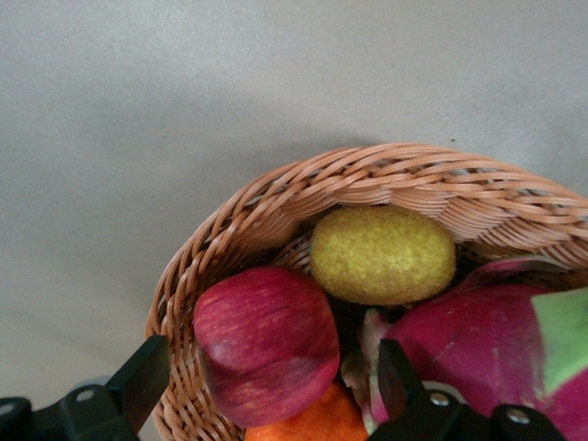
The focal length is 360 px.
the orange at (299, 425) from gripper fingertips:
3.9 centimetres
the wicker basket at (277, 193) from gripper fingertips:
7.6 centimetres
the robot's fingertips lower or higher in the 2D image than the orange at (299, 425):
higher
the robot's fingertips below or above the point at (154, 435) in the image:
above
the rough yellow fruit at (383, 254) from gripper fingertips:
7.0 centimetres
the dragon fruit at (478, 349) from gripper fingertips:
8.6 centimetres
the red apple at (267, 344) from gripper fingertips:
2.3 centimetres
